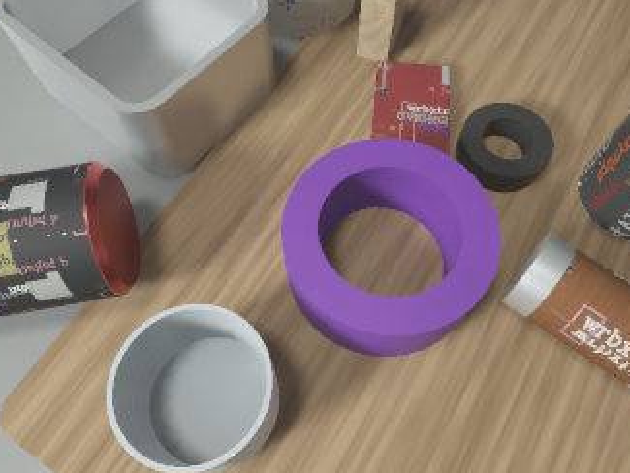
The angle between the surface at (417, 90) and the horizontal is 0°.
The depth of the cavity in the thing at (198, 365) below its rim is 5.2 cm.
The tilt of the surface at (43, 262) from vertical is 44°.
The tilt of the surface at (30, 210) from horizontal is 5°.
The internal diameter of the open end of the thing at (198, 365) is 6.8 cm.
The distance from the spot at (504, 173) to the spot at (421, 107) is 7.4 cm.
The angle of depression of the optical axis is 65°.
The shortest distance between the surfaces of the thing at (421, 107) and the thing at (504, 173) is 0.6 cm.
